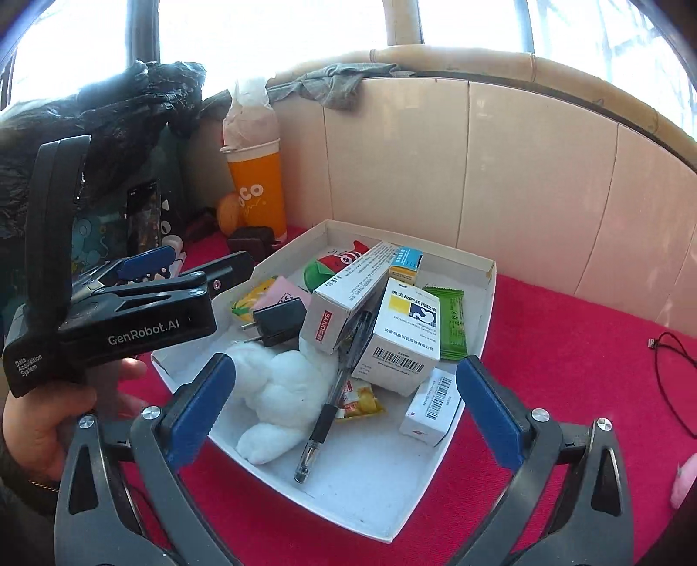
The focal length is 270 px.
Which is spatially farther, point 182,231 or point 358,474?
point 182,231

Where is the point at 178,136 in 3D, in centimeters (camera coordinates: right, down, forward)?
(-35.2, -31.5, 42.5)

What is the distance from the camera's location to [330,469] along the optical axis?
6.50 inches

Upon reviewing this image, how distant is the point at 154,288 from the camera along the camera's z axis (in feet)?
0.36

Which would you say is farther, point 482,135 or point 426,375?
point 482,135

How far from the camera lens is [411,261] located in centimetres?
25.0

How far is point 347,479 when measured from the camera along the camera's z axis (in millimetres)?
159

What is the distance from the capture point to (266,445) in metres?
0.16

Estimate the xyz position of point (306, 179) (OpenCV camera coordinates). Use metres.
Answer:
(-0.062, -0.171, 0.409)

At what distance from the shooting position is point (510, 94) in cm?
20.5

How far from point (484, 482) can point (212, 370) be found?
0.20 m

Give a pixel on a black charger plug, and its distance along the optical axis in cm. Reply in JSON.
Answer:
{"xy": [277, 320], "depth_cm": 21.1}

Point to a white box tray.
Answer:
[488, 279]

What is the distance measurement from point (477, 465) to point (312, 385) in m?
0.14

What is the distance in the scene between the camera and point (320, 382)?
0.624ft

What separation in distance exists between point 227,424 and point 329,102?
1.251 ft

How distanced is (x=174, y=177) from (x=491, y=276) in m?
0.64

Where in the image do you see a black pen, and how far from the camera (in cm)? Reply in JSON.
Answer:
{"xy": [333, 405], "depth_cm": 18.5}

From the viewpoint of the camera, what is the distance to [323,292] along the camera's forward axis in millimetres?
179

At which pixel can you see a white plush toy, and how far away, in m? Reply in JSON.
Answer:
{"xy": [283, 392], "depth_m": 0.175}

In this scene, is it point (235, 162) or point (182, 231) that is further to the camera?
point (182, 231)
